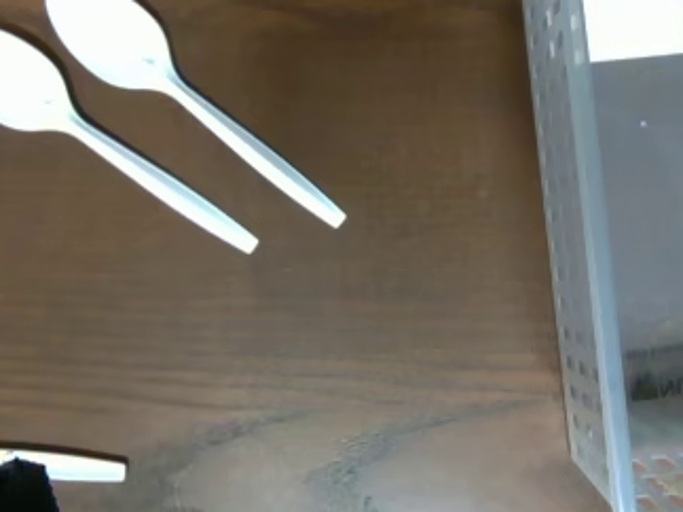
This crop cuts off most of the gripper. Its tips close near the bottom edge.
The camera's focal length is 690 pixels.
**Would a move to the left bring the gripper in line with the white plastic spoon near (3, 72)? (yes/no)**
Yes

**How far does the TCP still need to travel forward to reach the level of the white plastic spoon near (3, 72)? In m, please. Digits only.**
0.250

